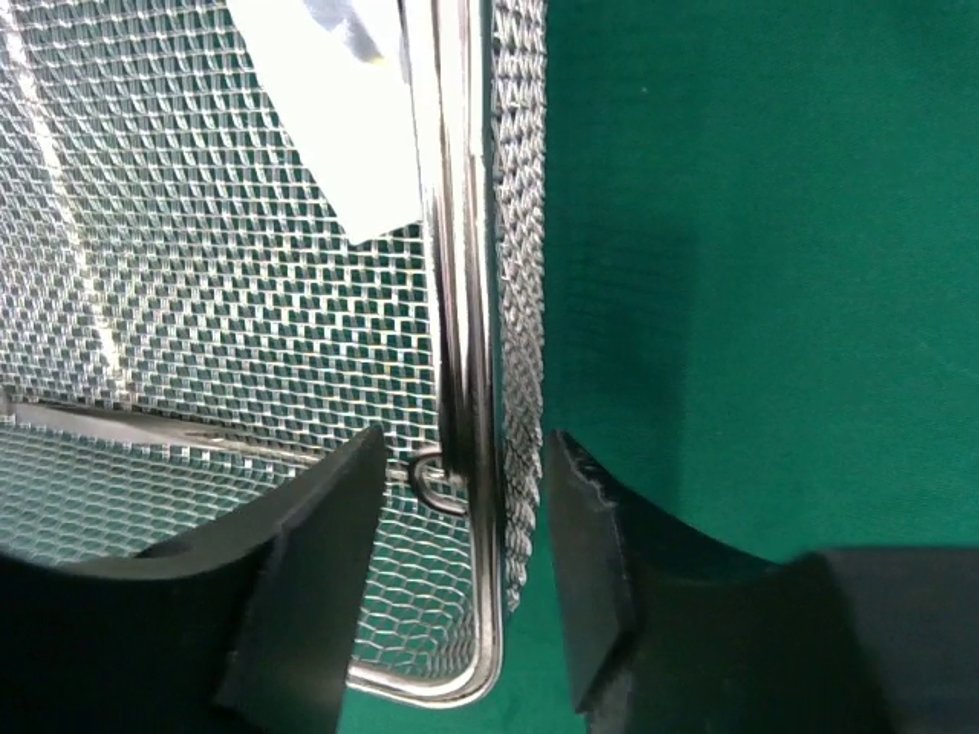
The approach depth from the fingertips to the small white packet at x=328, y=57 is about 3.1 inches.
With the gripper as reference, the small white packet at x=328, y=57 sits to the left.
